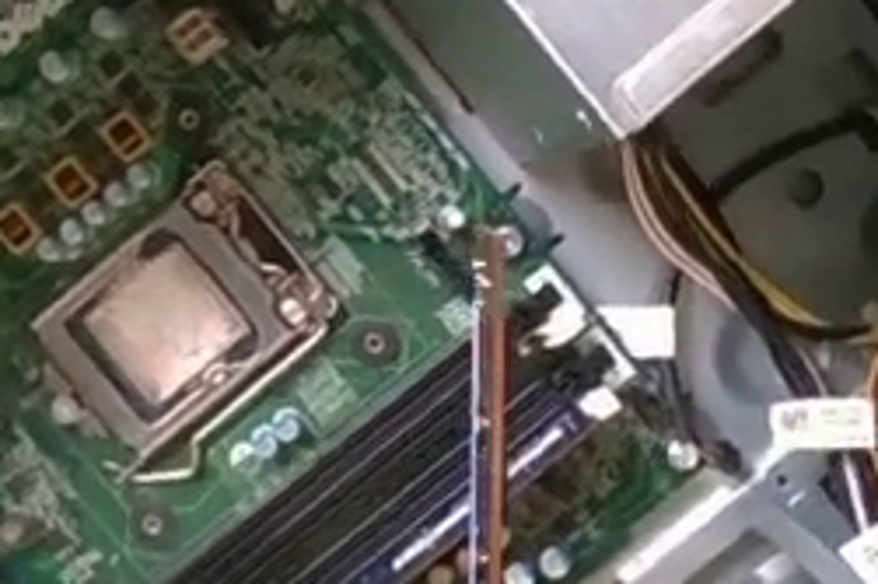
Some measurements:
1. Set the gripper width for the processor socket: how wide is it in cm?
6.7 cm
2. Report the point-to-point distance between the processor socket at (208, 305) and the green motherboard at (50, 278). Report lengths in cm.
4.2 cm
